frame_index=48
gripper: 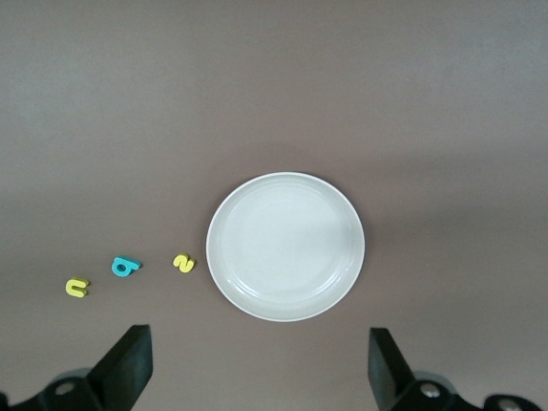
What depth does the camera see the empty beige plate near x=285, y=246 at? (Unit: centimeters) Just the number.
48.4

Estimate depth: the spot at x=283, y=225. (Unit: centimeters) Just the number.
47.7

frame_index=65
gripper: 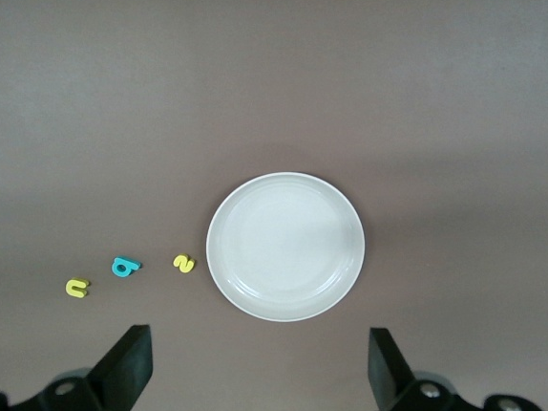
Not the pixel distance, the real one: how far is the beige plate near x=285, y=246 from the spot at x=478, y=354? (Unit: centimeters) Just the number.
33.0

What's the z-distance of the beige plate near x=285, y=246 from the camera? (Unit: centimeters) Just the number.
48.4

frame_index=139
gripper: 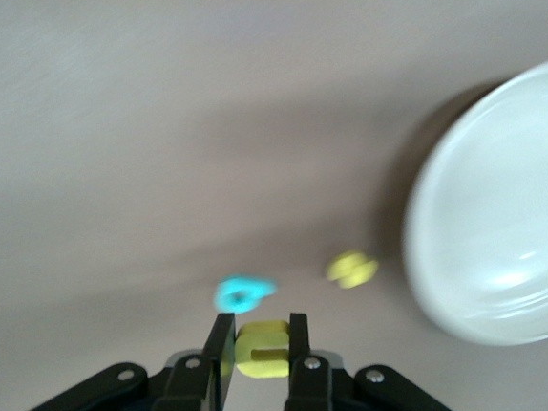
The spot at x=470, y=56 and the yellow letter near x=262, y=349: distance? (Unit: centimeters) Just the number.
21.0

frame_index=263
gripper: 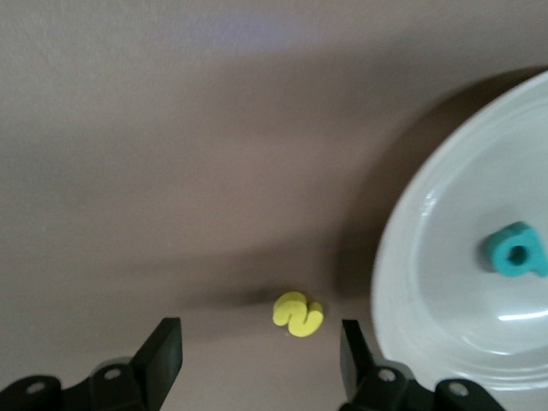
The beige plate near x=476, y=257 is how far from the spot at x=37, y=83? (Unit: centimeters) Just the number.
21.7

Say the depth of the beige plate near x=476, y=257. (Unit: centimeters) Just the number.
18.3

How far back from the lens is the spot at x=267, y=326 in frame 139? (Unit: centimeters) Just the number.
15.3

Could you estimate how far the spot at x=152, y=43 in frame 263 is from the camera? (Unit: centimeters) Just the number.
14.9

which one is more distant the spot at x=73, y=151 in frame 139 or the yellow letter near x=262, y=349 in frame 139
spot at x=73, y=151 in frame 139

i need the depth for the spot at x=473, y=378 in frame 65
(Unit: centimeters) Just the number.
53.5

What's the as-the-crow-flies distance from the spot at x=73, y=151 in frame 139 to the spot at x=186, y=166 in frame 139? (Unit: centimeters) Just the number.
6.4

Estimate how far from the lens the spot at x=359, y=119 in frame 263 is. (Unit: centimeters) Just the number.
16.0

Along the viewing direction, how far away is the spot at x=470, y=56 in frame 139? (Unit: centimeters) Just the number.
22.3

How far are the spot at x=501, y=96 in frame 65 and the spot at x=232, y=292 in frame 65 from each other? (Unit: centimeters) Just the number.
42.1

